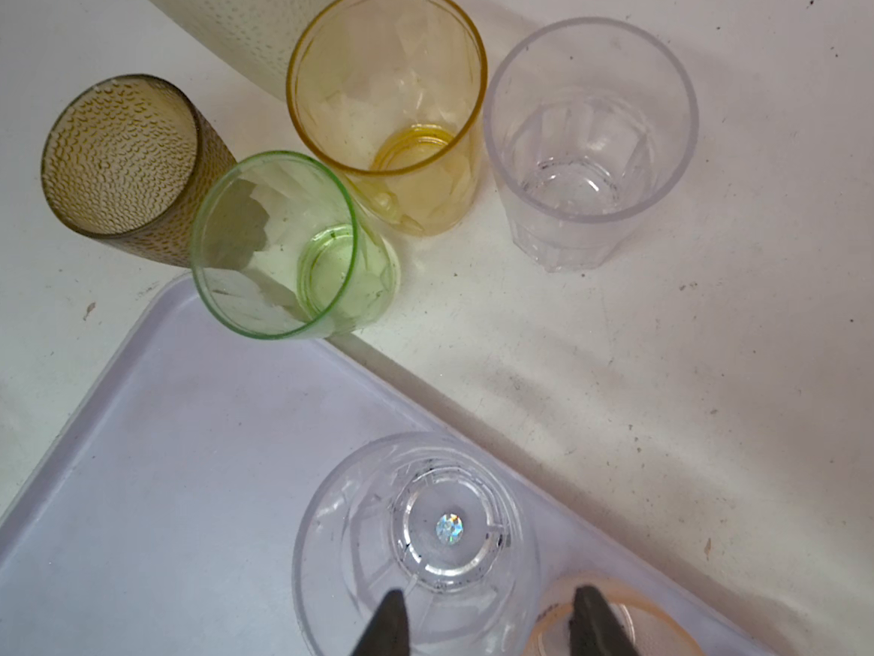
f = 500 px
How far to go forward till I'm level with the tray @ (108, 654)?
Looks like 94 mm.
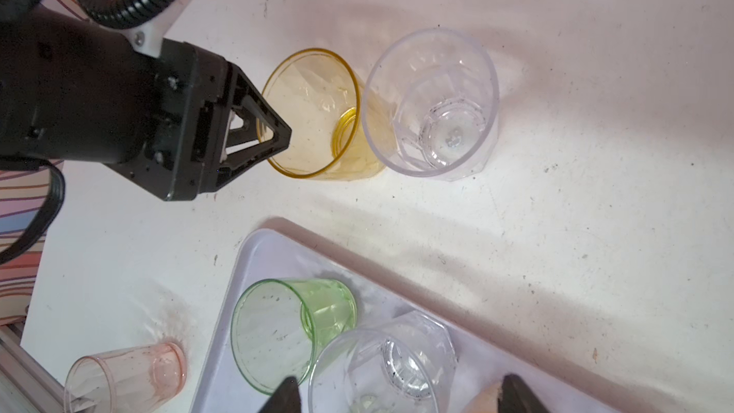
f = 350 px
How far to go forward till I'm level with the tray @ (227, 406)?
Looks like 159 mm.
